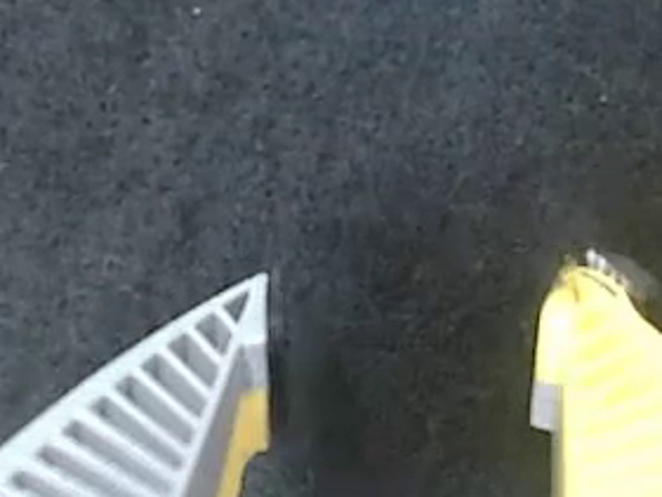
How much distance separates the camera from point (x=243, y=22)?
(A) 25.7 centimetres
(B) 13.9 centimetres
B

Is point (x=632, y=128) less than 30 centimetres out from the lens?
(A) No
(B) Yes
B

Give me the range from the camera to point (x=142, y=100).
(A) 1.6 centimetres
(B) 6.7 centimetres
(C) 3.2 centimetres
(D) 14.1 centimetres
D

